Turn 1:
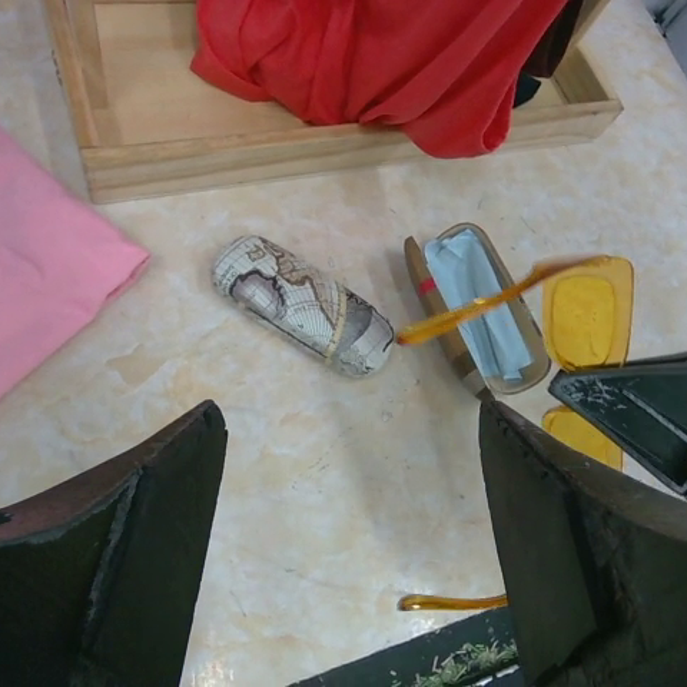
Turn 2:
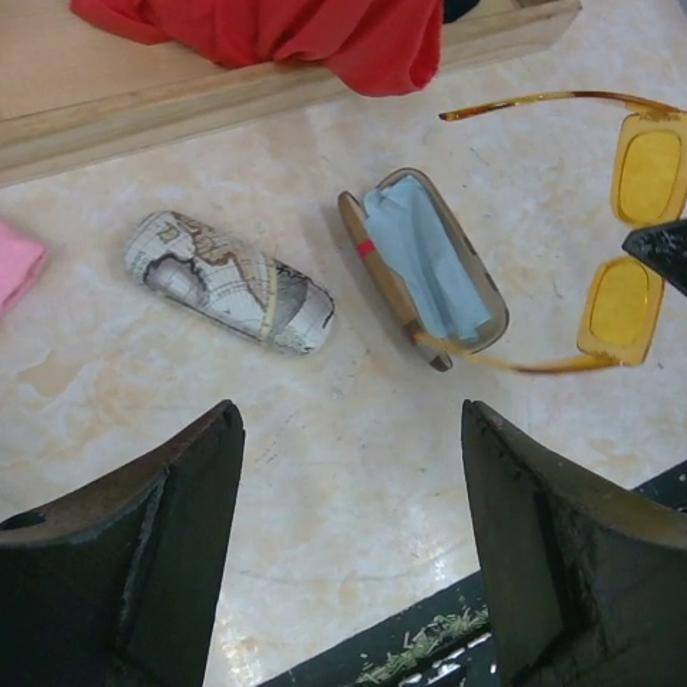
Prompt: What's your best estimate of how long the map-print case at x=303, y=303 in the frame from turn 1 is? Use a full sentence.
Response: Taking its longest dimension, the map-print case at x=303, y=303 in the frame from turn 1 measures about 15.4 centimeters.

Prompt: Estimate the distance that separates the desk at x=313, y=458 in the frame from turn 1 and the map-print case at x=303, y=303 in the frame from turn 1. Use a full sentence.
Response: The real-world distance between the desk at x=313, y=458 in the frame from turn 1 and the map-print case at x=303, y=303 in the frame from turn 1 is approximately 12.0 centimeters.

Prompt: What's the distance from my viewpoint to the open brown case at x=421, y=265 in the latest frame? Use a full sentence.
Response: The distance from the camera to the open brown case at x=421, y=265 in the latest frame comes out to 45.6 centimeters.

